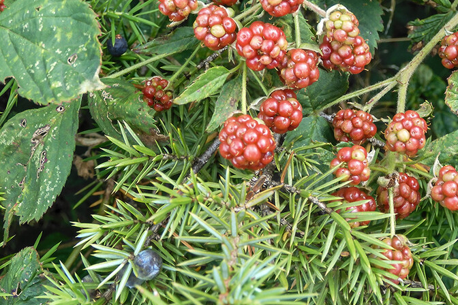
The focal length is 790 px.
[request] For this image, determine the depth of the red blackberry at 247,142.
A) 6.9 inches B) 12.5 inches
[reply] A
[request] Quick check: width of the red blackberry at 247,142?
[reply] 0.5 inches.
